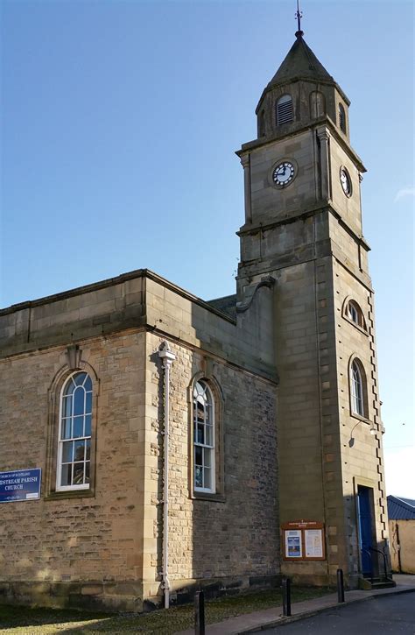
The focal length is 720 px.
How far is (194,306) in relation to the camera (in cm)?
1891

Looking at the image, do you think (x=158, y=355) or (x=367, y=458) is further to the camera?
(x=367, y=458)

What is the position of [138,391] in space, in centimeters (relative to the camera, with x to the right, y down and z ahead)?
(-156, 169, 1627)

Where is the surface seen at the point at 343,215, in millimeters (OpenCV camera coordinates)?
(4673, -3516, 24625)

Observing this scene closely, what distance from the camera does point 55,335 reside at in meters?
18.0

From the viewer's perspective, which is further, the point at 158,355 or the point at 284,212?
the point at 284,212

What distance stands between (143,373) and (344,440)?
750 centimetres

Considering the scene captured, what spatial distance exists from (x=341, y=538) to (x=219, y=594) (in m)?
4.11

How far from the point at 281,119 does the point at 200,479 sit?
1356cm

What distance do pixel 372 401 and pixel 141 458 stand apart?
10.7 m

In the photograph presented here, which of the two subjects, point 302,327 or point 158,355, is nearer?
point 158,355

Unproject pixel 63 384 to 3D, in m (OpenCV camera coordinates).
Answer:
(-3.57, 1.67, 17.80)

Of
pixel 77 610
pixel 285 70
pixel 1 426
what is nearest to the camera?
pixel 77 610

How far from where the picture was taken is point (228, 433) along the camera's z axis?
1931 cm

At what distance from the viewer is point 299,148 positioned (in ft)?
80.6

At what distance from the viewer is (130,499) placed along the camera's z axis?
15625mm

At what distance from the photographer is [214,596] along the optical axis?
17469 millimetres

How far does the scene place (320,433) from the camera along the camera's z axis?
21031 millimetres

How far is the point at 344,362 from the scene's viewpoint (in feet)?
72.4

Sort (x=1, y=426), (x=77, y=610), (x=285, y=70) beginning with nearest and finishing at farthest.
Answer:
(x=77, y=610)
(x=1, y=426)
(x=285, y=70)

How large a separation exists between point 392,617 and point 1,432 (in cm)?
1028

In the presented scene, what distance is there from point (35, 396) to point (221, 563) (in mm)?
6264

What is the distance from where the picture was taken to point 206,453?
1866cm
